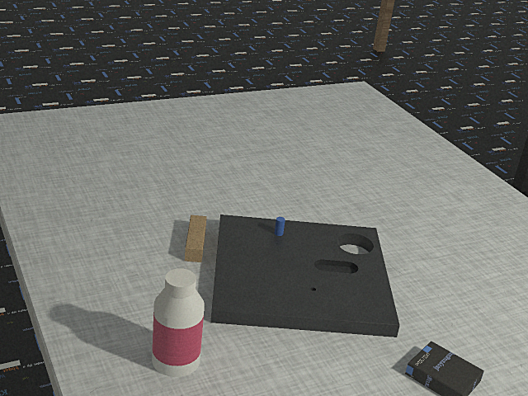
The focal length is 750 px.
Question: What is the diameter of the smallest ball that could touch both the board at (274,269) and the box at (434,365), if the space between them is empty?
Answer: 3.8 cm

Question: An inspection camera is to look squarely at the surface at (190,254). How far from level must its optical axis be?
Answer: 0°

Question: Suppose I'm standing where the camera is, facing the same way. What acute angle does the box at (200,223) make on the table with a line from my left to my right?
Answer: 90°

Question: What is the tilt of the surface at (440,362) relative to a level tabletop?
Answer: 0°

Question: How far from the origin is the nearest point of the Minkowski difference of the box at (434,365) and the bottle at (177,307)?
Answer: 21.8 cm

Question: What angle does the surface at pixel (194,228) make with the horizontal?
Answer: 0°

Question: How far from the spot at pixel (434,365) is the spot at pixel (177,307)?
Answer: 28.1 cm

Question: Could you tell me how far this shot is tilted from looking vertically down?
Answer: 60°

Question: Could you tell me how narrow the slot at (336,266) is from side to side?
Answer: 2.5 cm

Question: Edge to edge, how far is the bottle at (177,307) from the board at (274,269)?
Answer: 4.6 cm

